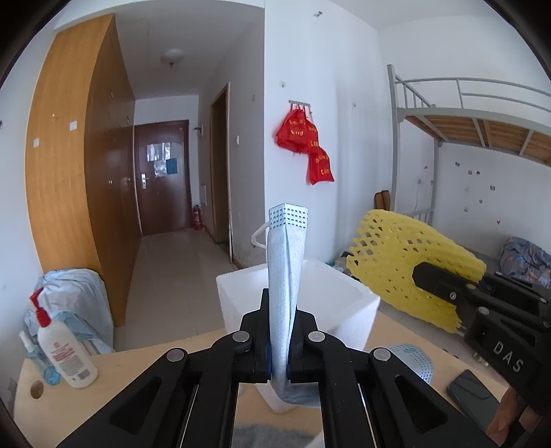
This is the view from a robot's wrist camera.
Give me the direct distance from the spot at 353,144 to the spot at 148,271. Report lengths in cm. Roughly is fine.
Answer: About 258 cm.
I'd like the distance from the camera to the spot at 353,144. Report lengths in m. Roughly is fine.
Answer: About 1.77 m.
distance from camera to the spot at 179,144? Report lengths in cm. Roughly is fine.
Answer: About 319 cm.
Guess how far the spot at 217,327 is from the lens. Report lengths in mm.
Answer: About 1402 mm.
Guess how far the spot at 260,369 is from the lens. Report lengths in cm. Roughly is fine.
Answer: About 6 cm.
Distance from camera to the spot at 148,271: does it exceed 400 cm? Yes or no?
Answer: No.
